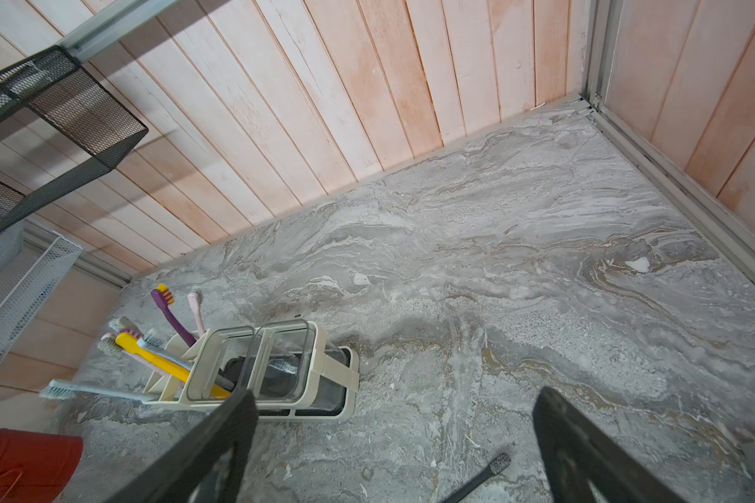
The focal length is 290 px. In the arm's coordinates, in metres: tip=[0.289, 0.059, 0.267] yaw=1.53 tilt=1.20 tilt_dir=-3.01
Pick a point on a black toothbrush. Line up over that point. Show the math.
Black toothbrush: pixel (500, 462)
Going straight down, the gripper lands at: (500, 469)
Offset right in the picture ≈ 0.002 m
Offset up in the picture ≈ 0.004 m
Picture right, in the arm's axes = (cos(yaw), sin(yaw)) = (cos(1.53), sin(1.53)) = (0.041, 0.999)
Picture up, in the arm's axes = (-sin(yaw), cos(yaw)) = (-0.999, 0.041)
Move = offset right · picture right + offset up · picture up = 0.002 · (0.041, 0.999) + 0.004 · (-0.999, 0.041) = (-0.004, 0.002) m
Goal = tip + move = (0.289, 0.059) + (-0.004, 0.002) = (0.285, 0.061) m
Distance to move = √((-0.004)² + 0.002²) = 0.004 m
Lined up before the move (within 0.02 m)? 0.004 < 0.02, so yes
